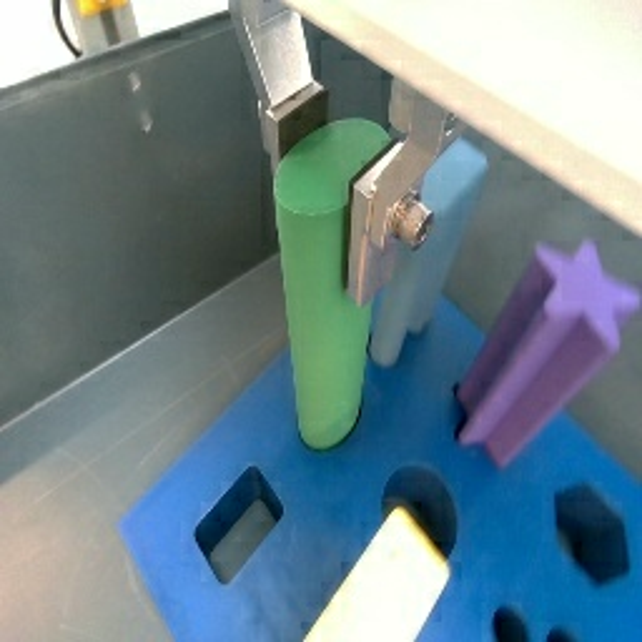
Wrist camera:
- What's the z-distance of pixel [392, 364] from the camera? Reply in plain English.
- The distance between the lens and pixel [392, 364] is 259 mm.
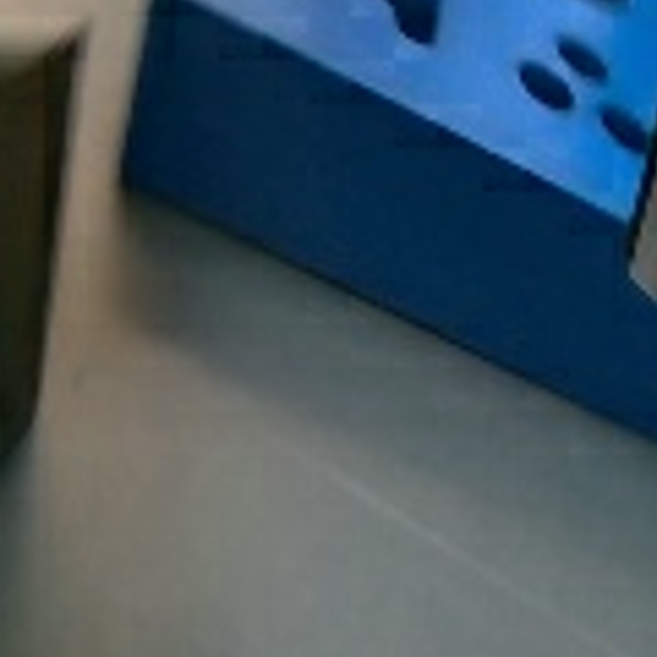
- What's the z-distance of pixel [292, 57] from the camera? Reply in plain English.
- The distance between the lens and pixel [292, 57] is 212 mm.
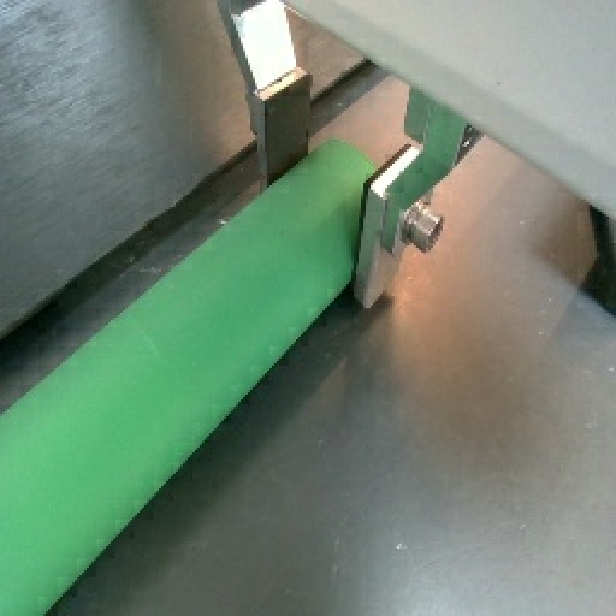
- What's the z-distance of pixel [70, 253] from the camera? Reply in plain English.
- The distance between the lens and pixel [70, 253] is 146 mm.
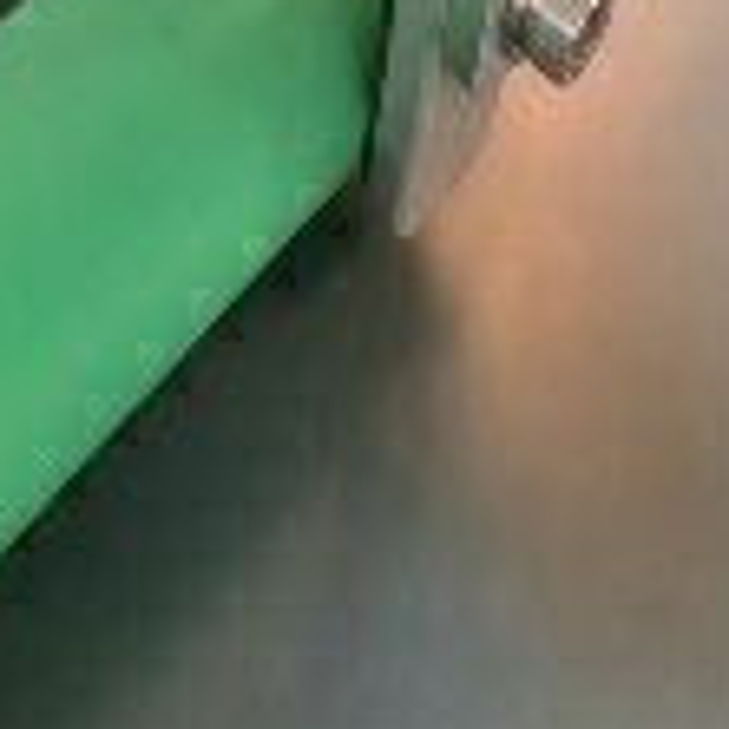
- What's the z-distance of pixel [154, 147] from the camera? Reply in plain English.
- The distance between the lens and pixel [154, 147] is 125 mm.
